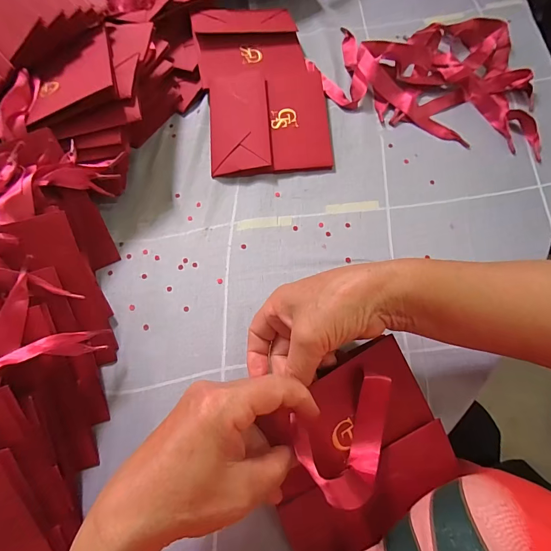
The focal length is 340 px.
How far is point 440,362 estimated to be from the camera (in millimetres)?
302

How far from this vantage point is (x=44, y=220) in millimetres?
282

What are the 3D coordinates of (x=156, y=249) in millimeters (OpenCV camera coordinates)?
(-126, -27, 361)

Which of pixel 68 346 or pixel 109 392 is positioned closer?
pixel 68 346

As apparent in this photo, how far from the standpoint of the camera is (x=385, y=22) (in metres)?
0.508

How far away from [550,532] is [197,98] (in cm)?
51.8

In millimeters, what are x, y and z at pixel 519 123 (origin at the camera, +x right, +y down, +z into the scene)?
(288, -180, 404)

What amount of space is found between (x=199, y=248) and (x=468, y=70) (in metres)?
0.400

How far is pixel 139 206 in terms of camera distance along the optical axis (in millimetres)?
388

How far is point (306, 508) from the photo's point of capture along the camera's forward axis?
242 mm

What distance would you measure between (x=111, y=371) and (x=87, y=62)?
0.322 metres

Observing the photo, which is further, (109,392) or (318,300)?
(109,392)

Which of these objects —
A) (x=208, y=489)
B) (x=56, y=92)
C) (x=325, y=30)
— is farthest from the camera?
(x=325, y=30)

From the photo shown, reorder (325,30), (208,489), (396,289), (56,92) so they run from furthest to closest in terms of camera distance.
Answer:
(325,30) > (56,92) > (396,289) > (208,489)

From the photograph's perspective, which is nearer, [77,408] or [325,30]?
[77,408]

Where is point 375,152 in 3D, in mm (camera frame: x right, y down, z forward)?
(118, -145, 401)

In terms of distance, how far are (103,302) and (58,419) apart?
102 mm

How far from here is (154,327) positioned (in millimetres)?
325

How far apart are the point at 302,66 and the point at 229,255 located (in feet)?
0.961

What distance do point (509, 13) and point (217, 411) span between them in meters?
0.681

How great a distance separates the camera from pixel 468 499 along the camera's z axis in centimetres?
20.9

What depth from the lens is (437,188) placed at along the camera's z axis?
0.379 metres

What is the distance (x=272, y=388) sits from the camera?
0.200 meters
